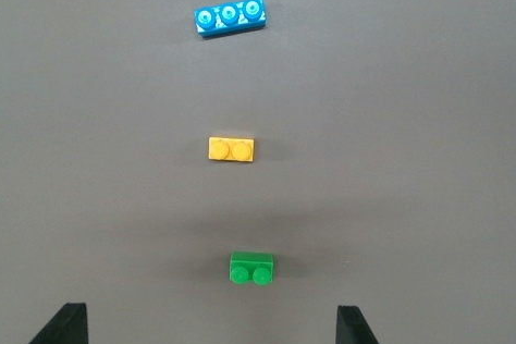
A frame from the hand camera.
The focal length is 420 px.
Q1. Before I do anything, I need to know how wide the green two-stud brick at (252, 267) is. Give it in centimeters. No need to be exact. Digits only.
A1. 4

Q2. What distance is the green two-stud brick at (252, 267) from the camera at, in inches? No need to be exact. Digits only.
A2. 24

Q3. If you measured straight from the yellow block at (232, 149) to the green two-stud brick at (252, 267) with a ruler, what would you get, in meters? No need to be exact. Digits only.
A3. 0.18

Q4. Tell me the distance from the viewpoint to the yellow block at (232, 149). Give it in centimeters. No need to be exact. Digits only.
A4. 59

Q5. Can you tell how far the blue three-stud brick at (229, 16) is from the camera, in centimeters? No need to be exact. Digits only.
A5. 57

